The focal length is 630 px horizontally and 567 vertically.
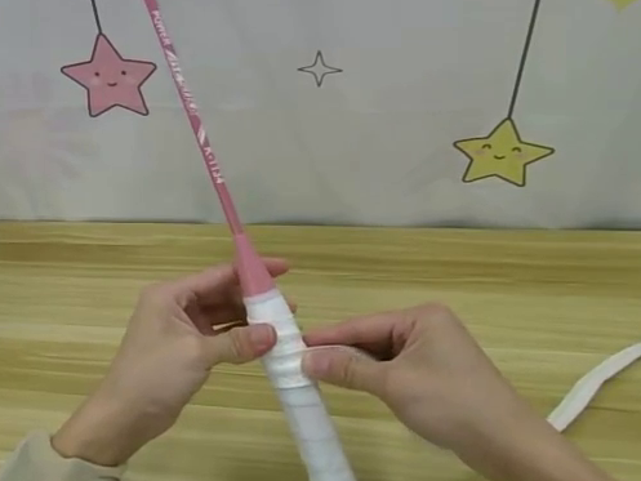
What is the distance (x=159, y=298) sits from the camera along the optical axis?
37.8 cm

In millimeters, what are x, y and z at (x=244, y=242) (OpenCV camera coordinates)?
(-47, 1, 389)

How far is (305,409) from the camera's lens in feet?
1.28

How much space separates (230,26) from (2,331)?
41.3 cm

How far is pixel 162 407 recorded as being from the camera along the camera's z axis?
0.36 meters

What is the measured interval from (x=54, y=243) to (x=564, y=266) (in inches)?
22.00

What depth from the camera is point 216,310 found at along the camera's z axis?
420 mm

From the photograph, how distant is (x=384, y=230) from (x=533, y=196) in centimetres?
15.3

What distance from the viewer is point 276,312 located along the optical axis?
393 mm

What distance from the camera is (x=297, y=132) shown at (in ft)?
2.20

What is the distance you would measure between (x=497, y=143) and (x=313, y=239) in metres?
0.21

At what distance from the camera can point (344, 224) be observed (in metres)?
0.77

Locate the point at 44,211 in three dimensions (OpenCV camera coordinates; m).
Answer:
(-0.346, -0.042, 0.747)

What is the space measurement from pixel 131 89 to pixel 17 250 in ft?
0.88

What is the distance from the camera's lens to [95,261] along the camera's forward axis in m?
0.71

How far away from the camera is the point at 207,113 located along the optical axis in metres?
0.64

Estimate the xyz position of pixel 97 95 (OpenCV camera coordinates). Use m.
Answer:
(-0.238, -0.175, 0.648)
